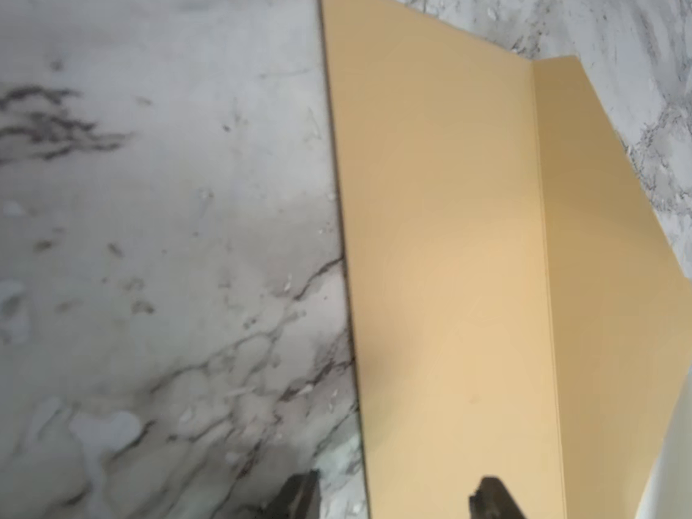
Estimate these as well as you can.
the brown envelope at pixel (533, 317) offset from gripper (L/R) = 6.2 cm to the right.
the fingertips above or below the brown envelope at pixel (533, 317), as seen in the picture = Below.
